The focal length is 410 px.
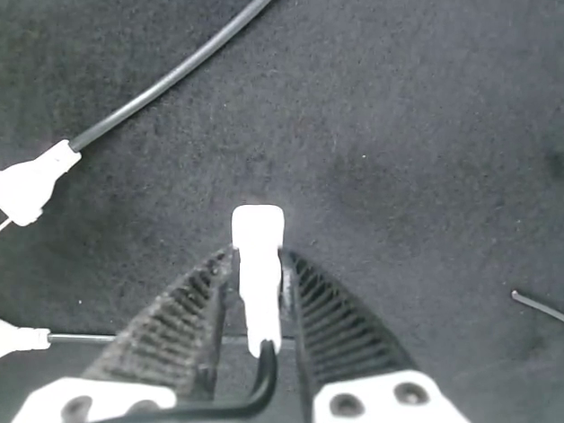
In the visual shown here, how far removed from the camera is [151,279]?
0.622 ft

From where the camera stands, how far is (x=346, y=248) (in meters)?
0.187

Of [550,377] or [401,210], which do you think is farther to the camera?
[550,377]

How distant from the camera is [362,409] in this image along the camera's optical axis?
76mm

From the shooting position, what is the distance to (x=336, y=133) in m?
0.171

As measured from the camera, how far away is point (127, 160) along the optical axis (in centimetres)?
17.2

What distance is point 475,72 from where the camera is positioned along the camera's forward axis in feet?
0.543

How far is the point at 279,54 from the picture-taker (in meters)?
0.161

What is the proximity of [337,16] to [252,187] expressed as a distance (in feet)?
0.249

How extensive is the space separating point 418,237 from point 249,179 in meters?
0.082

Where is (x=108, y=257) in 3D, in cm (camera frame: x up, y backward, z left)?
(-2.1, -18.6, 7.9)

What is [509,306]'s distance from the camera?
0.653 ft

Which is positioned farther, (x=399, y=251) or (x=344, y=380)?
(x=399, y=251)

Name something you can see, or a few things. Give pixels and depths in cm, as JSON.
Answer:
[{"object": "plug", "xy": [257, 228], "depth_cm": 13.1}]

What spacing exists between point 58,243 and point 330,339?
0.144 meters

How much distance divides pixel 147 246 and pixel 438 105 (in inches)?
5.50

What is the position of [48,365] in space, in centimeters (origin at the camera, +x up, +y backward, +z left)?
(-7.6, -20.2, 11.6)

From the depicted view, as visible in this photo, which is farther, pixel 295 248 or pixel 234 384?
pixel 234 384
